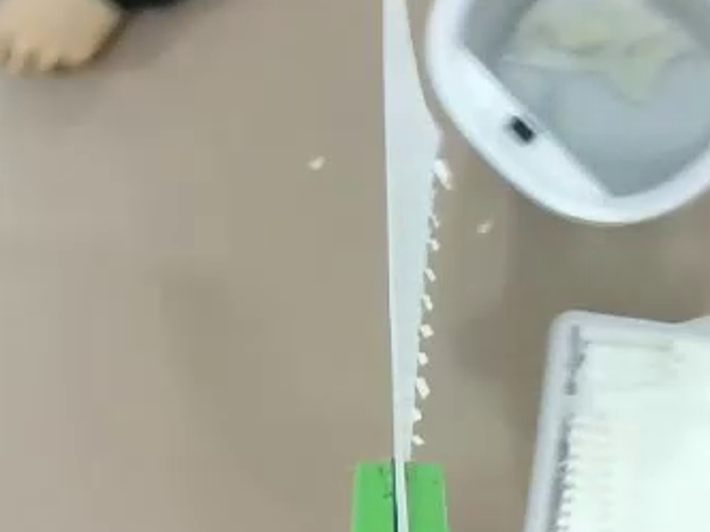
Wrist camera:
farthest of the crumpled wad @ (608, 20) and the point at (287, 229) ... the point at (287, 229)
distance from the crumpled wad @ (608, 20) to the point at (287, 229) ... 216mm
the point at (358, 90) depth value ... 444mm
